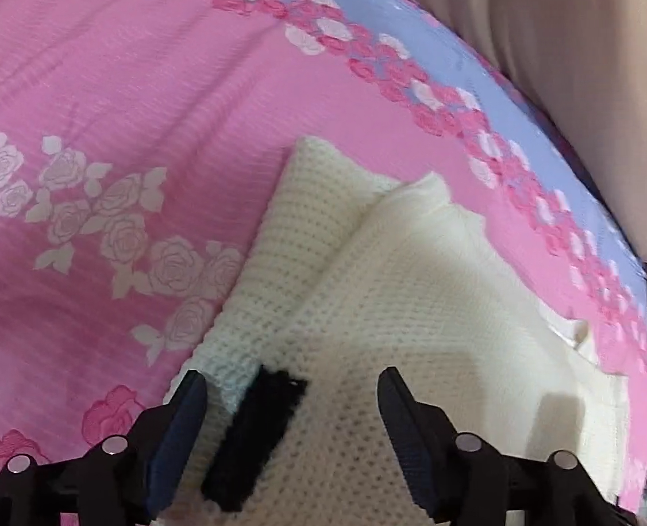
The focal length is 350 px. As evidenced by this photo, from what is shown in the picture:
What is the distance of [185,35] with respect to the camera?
7.37 inches

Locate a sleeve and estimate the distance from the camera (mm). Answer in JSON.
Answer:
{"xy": [309, 231], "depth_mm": 149}

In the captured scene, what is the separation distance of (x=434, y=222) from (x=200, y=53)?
0.18 meters

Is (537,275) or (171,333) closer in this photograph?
(171,333)

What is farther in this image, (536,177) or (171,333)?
(536,177)

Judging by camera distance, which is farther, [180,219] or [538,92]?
[538,92]

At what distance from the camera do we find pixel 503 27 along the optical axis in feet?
1.32

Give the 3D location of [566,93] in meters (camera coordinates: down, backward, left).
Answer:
(-0.270, -0.412, -0.387)

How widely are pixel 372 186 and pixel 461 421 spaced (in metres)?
0.13

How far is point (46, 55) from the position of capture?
13.3cm

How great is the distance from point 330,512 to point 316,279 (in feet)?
0.30

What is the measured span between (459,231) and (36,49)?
0.29m

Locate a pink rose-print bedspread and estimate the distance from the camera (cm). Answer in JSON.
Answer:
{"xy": [62, 99], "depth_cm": 13.2}

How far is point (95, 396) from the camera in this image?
10.3 centimetres

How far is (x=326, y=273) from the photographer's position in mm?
144

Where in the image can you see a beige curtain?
[579, 24]

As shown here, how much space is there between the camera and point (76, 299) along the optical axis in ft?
0.37

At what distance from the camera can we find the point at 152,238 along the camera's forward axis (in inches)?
5.37

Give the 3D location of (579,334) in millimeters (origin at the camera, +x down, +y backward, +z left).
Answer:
(68, -288, -266)

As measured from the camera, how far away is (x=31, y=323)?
0.322 feet
